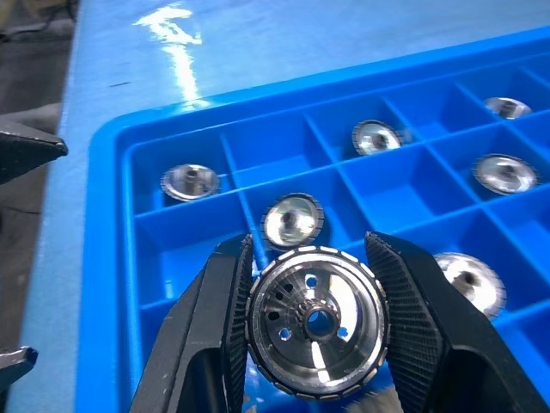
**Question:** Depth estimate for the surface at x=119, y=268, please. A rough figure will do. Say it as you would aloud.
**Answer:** thirteen centimetres

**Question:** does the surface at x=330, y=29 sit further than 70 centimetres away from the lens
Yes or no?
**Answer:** no

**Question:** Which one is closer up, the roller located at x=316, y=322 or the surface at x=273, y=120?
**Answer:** the roller located at x=316, y=322

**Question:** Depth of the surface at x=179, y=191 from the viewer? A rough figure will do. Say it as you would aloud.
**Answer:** nineteen centimetres

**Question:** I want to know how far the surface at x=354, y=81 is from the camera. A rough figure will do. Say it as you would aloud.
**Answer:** twenty centimetres

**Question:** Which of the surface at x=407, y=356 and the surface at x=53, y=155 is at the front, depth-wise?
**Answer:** the surface at x=407, y=356

